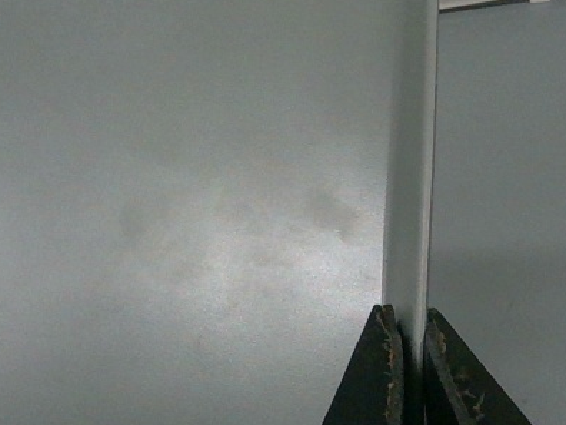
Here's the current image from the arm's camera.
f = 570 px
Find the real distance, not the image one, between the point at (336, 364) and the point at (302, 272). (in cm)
1.8 cm

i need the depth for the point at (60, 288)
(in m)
0.128 m

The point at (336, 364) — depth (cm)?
10.4 cm

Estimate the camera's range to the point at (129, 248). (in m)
0.125 m

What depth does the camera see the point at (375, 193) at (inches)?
4.4 in

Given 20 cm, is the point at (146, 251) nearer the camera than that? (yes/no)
Yes

